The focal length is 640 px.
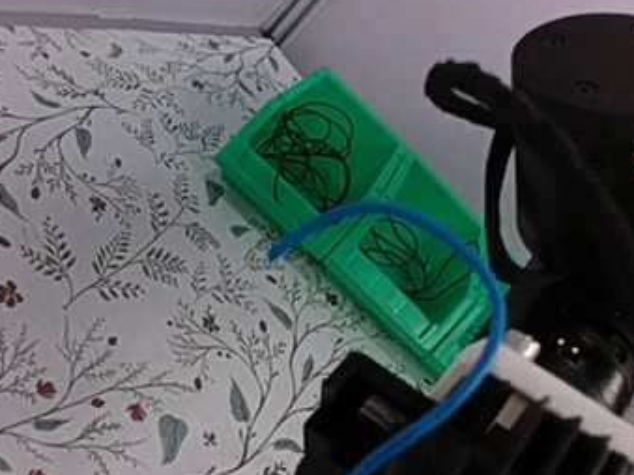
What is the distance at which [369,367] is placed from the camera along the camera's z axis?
0.548 feet

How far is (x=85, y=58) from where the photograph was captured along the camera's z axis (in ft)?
1.677

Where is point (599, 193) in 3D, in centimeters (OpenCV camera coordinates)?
(7.3, -1.1, 15.3)

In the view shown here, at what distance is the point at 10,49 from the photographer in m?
0.452

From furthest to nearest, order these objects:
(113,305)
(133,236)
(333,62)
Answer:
(333,62) > (133,236) > (113,305)

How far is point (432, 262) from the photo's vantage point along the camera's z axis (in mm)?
636

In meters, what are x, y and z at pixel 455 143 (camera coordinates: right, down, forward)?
(0.168, -0.114, 0.753)

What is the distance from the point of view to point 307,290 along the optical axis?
527 millimetres

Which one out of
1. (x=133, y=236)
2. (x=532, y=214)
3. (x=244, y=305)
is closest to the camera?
(x=532, y=214)

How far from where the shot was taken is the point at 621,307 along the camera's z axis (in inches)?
6.62

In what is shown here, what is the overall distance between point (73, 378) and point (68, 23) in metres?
0.357

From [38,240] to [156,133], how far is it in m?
0.173

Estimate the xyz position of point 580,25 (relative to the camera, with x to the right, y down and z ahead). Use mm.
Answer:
(78, -62, 170)

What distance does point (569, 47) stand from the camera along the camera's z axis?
0.534ft

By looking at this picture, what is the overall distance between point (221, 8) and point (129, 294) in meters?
0.451

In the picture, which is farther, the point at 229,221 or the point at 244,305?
the point at 229,221

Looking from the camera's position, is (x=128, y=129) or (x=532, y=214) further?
(x=128, y=129)

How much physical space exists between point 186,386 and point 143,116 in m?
0.243

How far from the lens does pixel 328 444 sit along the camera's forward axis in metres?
0.154

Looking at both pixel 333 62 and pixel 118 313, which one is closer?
pixel 118 313

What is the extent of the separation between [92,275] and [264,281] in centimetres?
14.9

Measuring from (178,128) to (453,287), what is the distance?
0.947 ft

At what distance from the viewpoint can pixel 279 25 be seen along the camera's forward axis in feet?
2.673
